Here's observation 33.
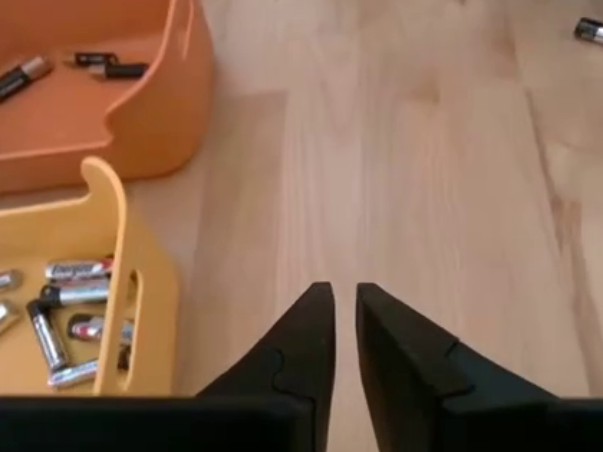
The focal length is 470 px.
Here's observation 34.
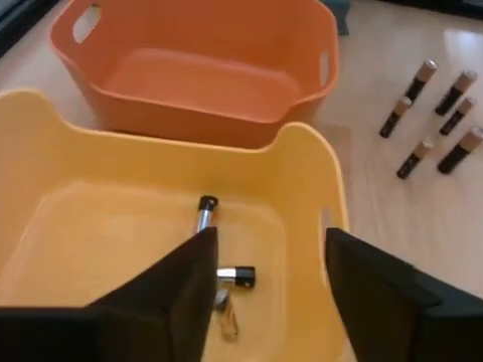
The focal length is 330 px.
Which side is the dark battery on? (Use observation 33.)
left

